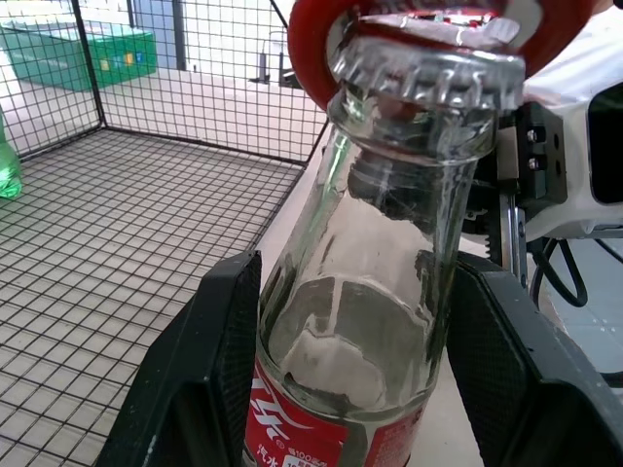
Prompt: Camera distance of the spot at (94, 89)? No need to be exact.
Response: 45 centimetres.

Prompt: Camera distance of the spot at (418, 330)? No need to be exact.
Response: 9 centimetres.

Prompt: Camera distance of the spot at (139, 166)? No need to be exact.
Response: 40 centimetres.

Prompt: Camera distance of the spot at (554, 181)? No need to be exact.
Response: 14 centimetres.

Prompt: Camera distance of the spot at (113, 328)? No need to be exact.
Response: 23 centimetres.

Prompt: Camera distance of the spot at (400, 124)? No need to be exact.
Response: 7 centimetres.

